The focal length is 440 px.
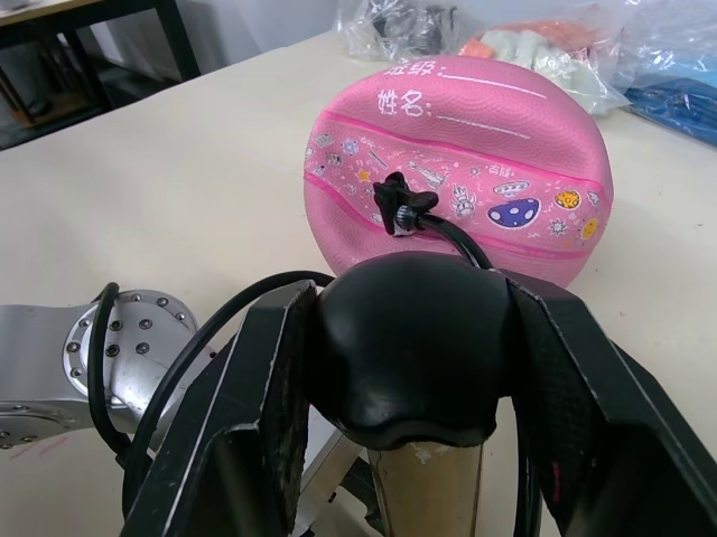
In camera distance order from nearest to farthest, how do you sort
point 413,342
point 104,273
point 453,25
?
point 413,342 < point 104,273 < point 453,25

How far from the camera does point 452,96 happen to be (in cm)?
22.6

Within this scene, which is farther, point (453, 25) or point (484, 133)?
point (453, 25)

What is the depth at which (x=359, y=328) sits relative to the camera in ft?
0.252

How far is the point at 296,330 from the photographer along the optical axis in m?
0.079

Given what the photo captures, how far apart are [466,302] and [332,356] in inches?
1.03

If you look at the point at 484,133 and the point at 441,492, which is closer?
the point at 441,492

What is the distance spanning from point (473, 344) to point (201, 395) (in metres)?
0.044

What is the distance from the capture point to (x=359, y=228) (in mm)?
259

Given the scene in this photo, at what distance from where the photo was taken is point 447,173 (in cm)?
24.1

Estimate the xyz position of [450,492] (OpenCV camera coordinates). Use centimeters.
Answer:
(1.6, 4.1, 7.9)

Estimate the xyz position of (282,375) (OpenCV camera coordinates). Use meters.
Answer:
(-0.012, 0.017, 0.068)

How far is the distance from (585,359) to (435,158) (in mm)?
198

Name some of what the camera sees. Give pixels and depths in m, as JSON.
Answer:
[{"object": "rounded black handle", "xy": [408, 348], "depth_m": 0.073}]

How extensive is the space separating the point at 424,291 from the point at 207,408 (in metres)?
0.041

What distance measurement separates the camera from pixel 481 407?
7.0 cm

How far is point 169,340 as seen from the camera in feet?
0.685

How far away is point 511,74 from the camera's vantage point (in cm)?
23.2
